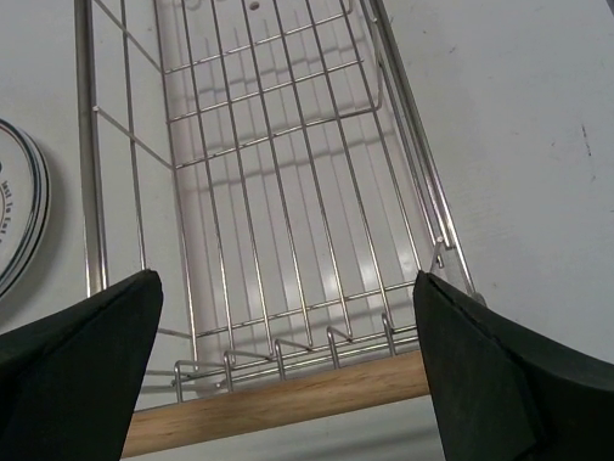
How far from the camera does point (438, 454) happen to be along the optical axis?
0.305m

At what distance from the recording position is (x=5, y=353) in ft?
0.268

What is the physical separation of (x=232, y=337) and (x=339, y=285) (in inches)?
3.47

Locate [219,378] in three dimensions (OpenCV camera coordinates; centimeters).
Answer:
(-6.4, 10.9, 34.9)

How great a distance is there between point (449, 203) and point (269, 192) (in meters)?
0.136

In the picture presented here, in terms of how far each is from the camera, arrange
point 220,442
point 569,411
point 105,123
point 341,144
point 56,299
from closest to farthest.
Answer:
point 569,411 → point 220,442 → point 341,144 → point 56,299 → point 105,123

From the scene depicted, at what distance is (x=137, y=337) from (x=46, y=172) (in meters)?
0.344

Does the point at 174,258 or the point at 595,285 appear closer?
the point at 595,285

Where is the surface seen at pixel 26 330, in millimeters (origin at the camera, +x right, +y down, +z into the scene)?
(-56, 20, 95)

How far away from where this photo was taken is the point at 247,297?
356 mm

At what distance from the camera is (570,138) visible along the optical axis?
13.54 inches

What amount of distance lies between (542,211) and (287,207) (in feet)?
0.603

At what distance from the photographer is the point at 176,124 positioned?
0.424 metres

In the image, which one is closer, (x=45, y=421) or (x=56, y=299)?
(x=45, y=421)

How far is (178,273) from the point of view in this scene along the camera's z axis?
1.254ft

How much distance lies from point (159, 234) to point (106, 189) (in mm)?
73

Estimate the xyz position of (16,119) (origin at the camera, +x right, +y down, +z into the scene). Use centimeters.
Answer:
(-28.9, -11.0, 47.0)

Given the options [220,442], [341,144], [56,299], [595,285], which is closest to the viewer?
[595,285]

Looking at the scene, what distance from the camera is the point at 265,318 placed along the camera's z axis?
13.53 inches

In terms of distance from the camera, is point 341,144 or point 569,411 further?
point 341,144

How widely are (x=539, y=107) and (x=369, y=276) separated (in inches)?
7.15

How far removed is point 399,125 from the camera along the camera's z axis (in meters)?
0.363

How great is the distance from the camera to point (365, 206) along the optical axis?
1.158 feet
